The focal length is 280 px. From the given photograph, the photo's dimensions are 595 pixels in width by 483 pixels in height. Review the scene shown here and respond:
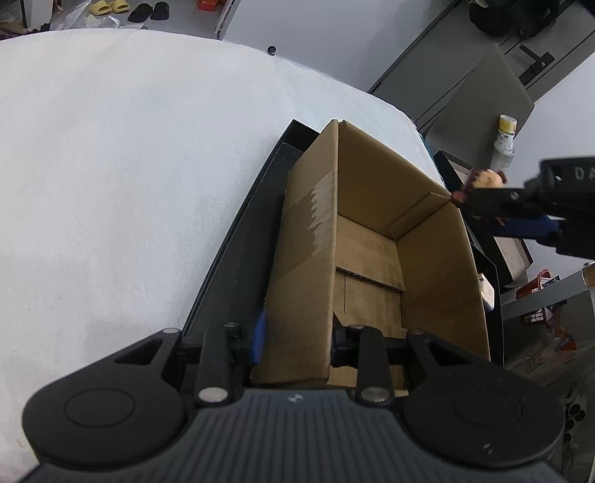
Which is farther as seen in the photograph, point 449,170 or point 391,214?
point 449,170

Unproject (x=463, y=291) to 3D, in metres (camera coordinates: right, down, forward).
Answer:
(0.143, 0.038, 0.202)

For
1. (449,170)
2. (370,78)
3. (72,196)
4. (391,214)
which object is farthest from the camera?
(370,78)

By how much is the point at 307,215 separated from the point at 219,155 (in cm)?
14.2

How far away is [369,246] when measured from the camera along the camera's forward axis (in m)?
0.274

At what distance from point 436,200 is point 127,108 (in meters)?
0.333

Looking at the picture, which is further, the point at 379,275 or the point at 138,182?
the point at 379,275

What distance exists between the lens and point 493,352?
12.43 inches

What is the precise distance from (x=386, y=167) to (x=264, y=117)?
6.76 inches

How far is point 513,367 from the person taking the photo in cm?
53.5

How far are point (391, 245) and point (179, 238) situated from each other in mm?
215

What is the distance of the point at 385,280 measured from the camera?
10.28 inches

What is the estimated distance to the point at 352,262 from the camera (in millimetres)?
254

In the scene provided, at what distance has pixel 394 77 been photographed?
1260mm

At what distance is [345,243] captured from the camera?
262 mm

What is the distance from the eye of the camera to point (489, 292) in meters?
0.318

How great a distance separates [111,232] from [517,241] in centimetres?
101.2

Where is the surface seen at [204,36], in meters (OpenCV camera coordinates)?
(-0.487, -1.146, 1.122)

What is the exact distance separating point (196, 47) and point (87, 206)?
0.313 meters

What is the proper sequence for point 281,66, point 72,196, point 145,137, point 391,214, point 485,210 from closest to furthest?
point 485,210
point 72,196
point 145,137
point 391,214
point 281,66

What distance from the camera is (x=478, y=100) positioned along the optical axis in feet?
1.871

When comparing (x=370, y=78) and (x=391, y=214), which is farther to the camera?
(x=370, y=78)

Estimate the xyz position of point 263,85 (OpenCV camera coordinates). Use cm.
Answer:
(-4.4, -23.4, 34.9)
